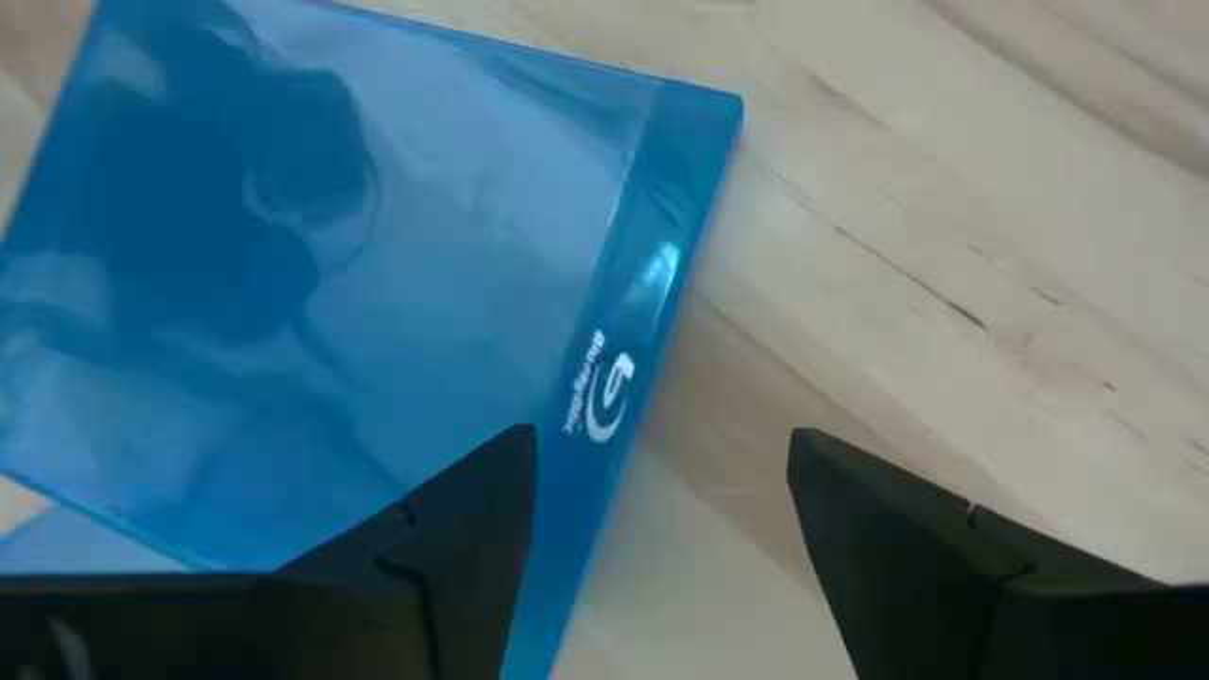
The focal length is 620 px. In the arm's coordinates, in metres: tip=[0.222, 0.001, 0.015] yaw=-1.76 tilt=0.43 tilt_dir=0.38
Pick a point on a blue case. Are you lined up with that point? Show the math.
Blue case: at (363, 208)
Going straight down, the gripper lands at: (687, 424)
Offset right in the image ≈ -0.079 m
Offset up in the image ≈ 0.051 m
Image right, in the arm's axes = (cos(yaw), sin(yaw)) = (cos(-1.76), sin(-1.76)) = (-0.188, -0.982)
Image up, in the arm's axes = (-sin(yaw), cos(yaw)) = (0.982, -0.188)
Move = offset right * image right + offset up * image up = -0.079 * (-0.188, -0.982) + 0.051 * (0.982, -0.188) = (0.065, 0.068) m
Goal = tip + move = (0.222, 0.001) + (0.065, 0.068) = (0.287, 0.069) m
Distance to move = sqrt(0.065^2 + 0.068^2) = 0.094 m
Lined up (within 0.02 m)? 0.094 >= 0.02, so no
